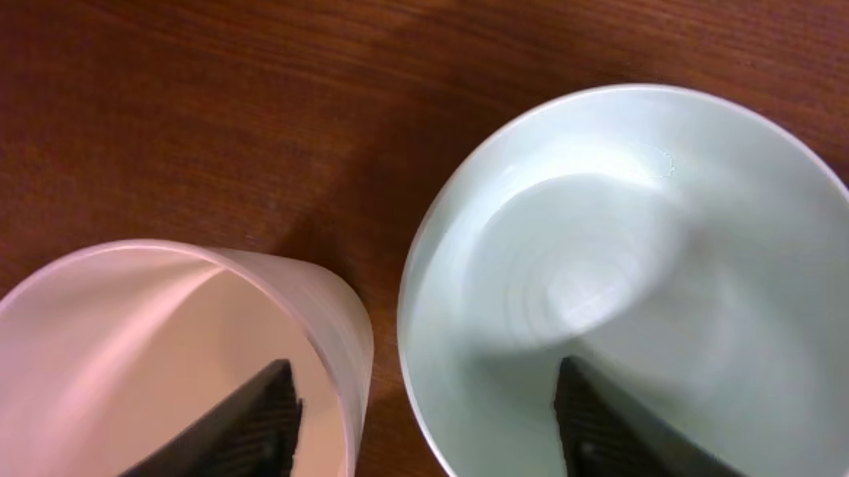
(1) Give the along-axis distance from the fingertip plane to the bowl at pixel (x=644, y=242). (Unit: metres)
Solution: About 0.072 metres, forward only.
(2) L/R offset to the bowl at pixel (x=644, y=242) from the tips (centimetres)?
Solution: 7.4 centimetres to the right, roughly.
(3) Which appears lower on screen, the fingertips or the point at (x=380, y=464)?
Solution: In the photo, the point at (x=380, y=464) appears lower than the fingertips.
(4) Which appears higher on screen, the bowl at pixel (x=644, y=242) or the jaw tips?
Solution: The bowl at pixel (x=644, y=242) is higher in the frame.
